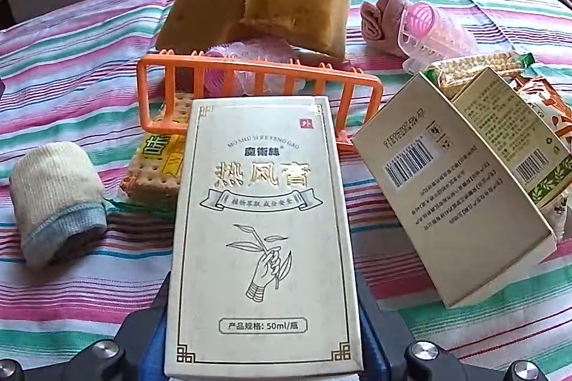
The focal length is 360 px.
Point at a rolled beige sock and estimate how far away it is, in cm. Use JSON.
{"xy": [57, 202], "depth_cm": 17.3}
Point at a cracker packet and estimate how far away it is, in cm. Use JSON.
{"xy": [157, 170], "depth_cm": 19.8}
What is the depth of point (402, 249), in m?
0.169
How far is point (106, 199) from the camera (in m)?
0.196
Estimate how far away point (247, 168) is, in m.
0.112
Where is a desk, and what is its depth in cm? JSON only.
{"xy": [557, 301], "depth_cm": 13.6}
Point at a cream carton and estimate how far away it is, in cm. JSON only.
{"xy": [265, 237], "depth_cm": 9.8}
